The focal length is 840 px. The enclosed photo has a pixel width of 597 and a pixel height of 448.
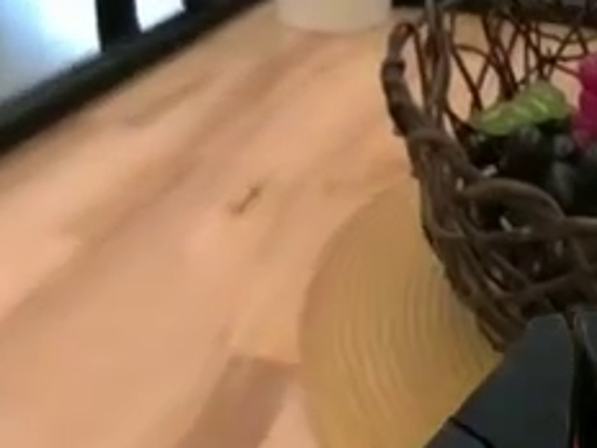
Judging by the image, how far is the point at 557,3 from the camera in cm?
69.0

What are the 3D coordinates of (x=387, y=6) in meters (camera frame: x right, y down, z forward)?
(0.076, -0.184, 0.703)

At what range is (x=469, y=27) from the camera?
687 millimetres

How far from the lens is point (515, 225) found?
22.2 cm

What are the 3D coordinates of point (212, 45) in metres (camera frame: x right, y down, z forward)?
(-0.062, -0.136, 0.663)

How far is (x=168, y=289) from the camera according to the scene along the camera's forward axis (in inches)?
15.22

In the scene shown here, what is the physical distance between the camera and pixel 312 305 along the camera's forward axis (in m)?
0.368

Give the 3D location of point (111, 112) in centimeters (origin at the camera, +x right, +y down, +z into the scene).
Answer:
(-11.1, -7.0, 55.5)

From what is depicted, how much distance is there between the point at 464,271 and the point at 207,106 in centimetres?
33.5

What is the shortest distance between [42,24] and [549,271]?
3.516 metres

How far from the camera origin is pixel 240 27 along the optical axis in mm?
698

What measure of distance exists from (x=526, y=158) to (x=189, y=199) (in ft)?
0.651

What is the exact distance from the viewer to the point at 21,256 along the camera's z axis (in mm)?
417

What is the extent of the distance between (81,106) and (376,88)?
18.7 cm

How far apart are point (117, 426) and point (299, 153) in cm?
22.0

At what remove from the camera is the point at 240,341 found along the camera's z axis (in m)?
0.352

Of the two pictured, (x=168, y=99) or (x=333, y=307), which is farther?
(x=168, y=99)

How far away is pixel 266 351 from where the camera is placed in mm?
344

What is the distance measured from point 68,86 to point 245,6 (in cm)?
22.5

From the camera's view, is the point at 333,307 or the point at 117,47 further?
the point at 117,47
